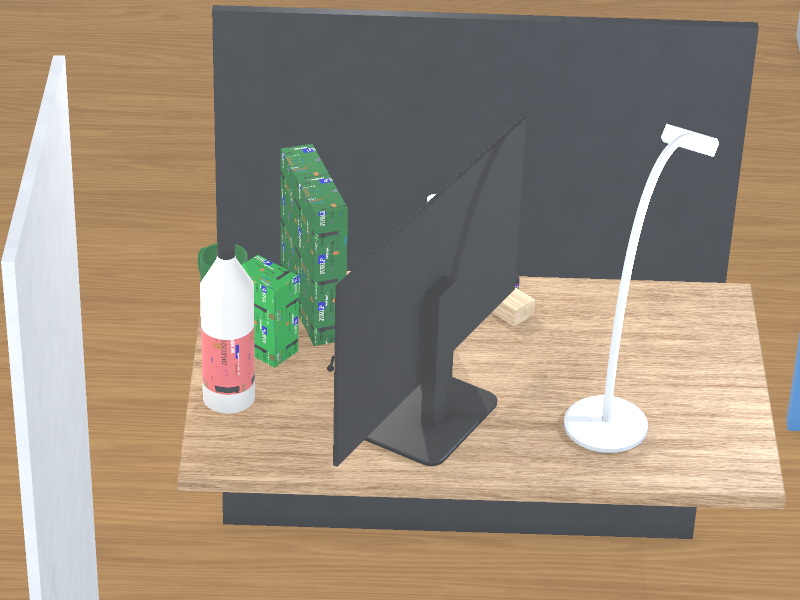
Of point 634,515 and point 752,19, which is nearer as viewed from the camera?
point 634,515

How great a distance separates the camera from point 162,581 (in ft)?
16.924

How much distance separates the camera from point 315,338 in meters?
4.295

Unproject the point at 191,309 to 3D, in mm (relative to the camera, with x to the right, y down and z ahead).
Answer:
(-499, 23, 5923)

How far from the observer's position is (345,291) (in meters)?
3.713

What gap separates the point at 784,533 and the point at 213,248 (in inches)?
64.11

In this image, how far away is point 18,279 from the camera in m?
3.800

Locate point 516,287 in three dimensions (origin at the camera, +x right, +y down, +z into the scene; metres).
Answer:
(0.208, -0.022, 4.426)

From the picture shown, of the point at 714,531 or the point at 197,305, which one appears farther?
the point at 197,305

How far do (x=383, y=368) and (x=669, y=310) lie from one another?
710 millimetres

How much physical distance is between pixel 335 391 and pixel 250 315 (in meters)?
0.307

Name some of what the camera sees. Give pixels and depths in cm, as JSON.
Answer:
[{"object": "bottle", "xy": [227, 334], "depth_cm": 405.1}, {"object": "monitor", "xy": [427, 313], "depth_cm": 399.0}]

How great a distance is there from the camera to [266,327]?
4214 millimetres

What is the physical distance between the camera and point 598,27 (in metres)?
4.566

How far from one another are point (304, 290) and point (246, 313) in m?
0.273

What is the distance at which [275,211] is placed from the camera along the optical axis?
4822 millimetres

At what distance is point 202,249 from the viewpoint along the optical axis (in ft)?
14.320

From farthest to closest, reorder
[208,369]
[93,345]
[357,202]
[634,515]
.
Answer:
1. [93,345]
2. [634,515]
3. [357,202]
4. [208,369]
